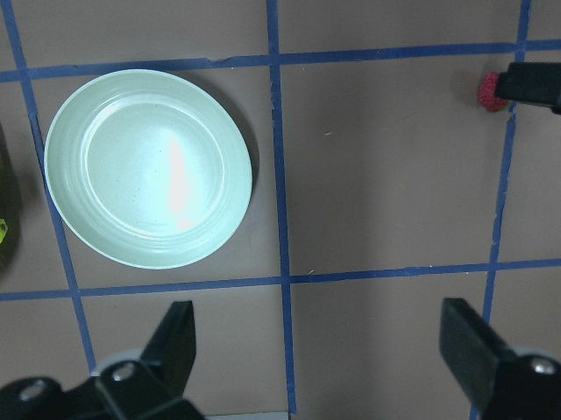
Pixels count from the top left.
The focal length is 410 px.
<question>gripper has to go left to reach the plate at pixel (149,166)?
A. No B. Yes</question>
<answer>B</answer>
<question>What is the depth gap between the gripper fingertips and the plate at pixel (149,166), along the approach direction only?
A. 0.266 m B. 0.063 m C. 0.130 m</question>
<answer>A</answer>
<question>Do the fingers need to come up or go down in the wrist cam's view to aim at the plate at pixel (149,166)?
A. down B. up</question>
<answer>B</answer>
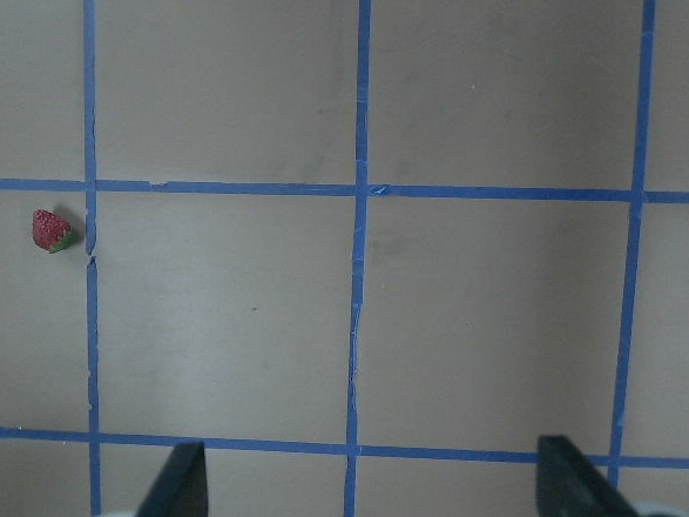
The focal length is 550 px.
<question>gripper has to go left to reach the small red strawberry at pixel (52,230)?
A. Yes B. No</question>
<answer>A</answer>
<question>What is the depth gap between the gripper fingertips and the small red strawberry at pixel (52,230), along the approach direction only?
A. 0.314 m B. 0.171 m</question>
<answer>A</answer>
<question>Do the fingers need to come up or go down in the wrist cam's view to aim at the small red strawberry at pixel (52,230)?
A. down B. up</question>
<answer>B</answer>
